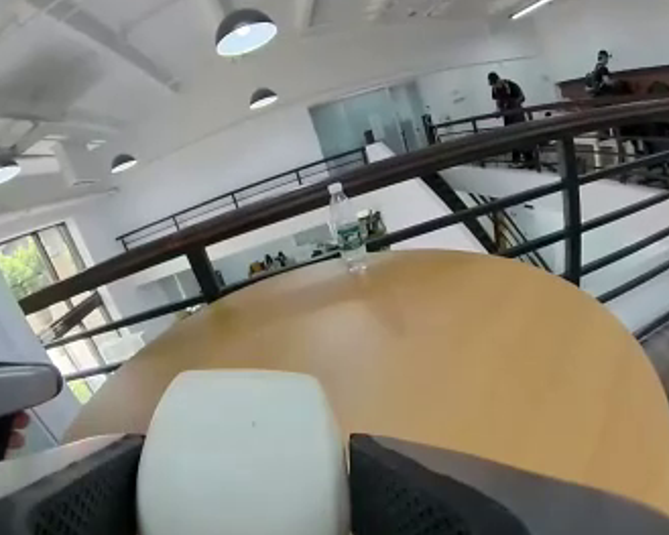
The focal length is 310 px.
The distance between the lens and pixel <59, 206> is 399 cm.
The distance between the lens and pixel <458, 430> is 34 cm.
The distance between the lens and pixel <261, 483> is 6 cm.
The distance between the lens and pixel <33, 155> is 253 cm.
